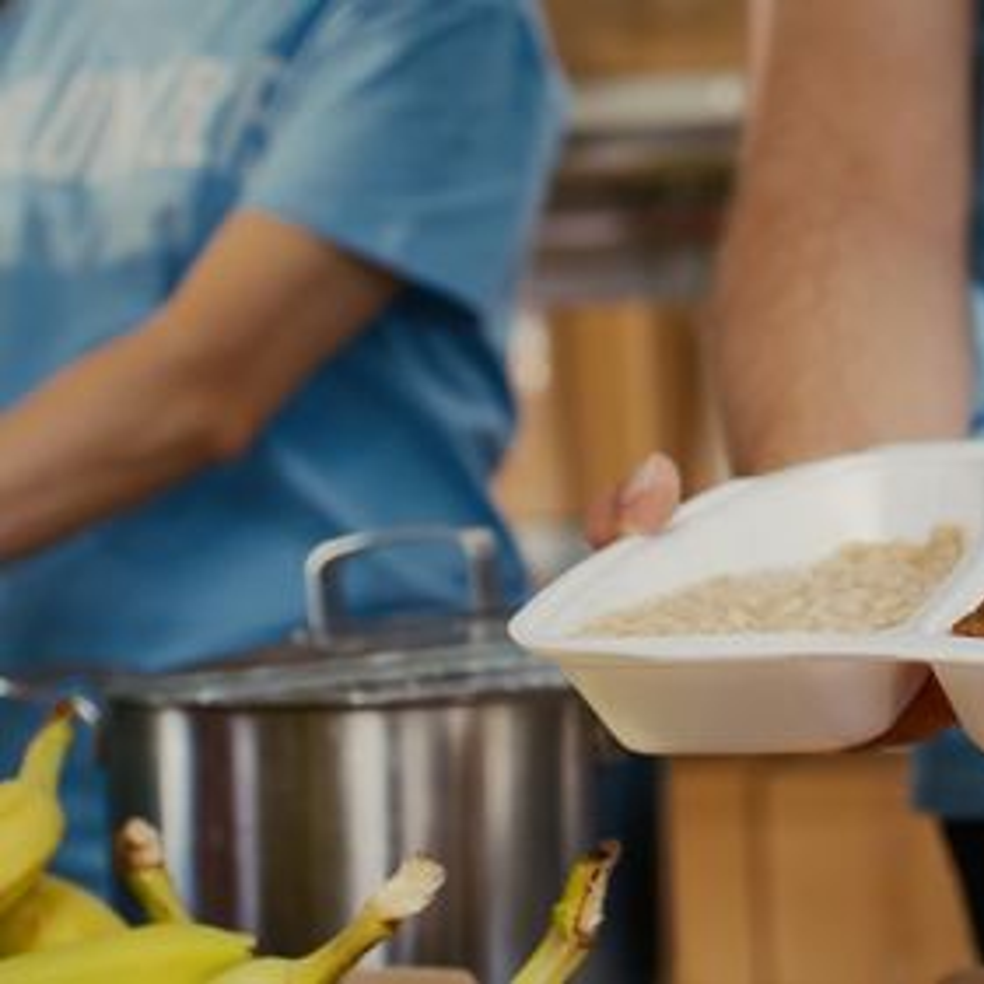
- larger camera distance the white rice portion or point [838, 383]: Point [838, 383].
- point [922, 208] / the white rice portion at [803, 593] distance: 277 mm.
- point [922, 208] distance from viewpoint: 1100 mm.
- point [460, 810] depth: 998 mm.
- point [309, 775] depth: 991 mm.
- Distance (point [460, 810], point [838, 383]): 161 mm.
